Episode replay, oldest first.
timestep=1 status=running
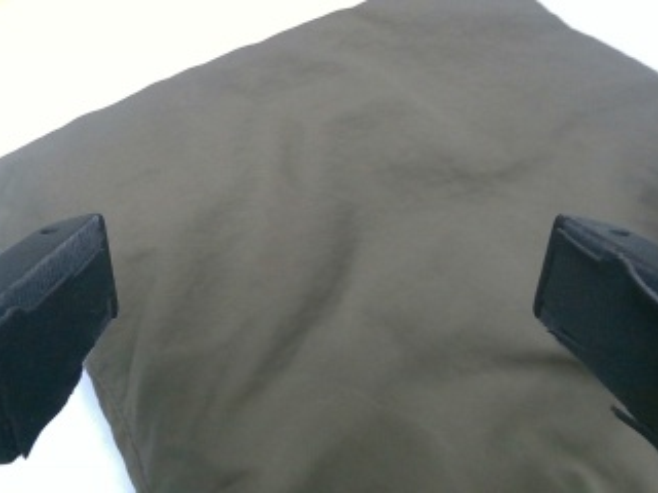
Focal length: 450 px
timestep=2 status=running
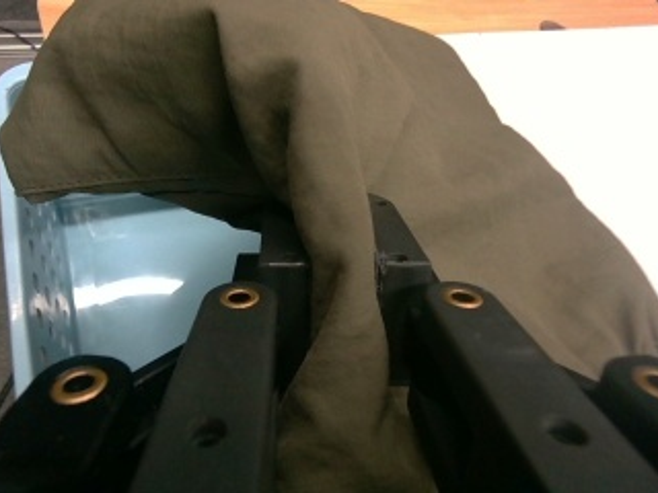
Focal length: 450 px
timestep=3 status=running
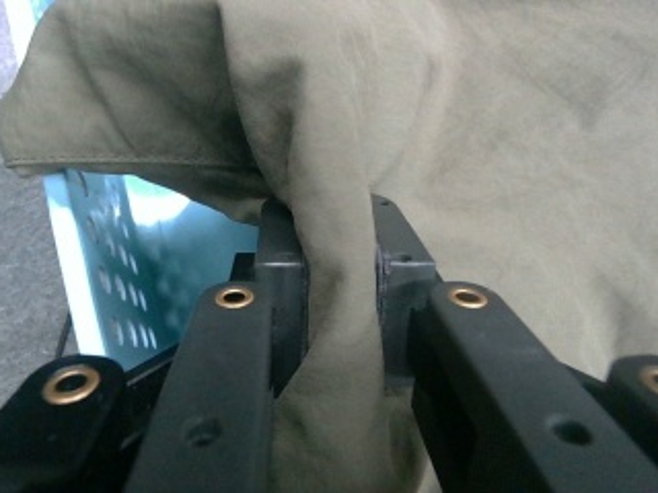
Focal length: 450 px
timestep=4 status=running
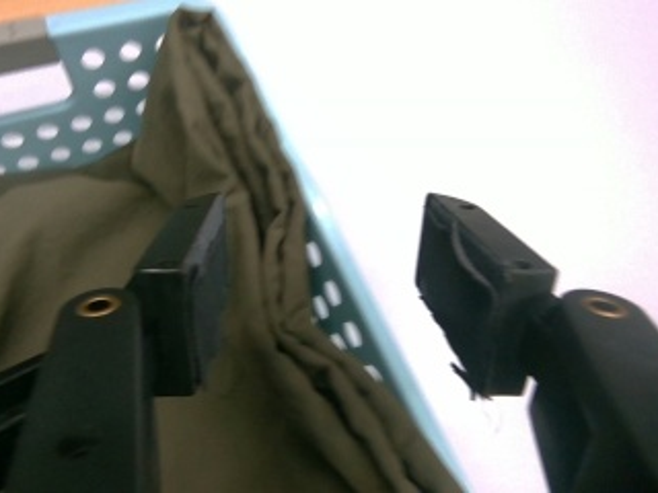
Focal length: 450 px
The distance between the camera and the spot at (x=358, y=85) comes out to 0.29 m.
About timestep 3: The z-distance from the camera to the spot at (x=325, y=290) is 0.09 m.
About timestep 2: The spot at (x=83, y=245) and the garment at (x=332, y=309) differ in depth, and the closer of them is the garment at (x=332, y=309).
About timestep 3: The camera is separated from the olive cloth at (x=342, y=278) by 0.08 m.
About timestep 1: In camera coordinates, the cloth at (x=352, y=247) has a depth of 0.16 m.
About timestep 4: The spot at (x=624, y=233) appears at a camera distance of 0.28 m.
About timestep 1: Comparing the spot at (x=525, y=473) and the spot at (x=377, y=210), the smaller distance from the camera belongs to the spot at (x=525, y=473).
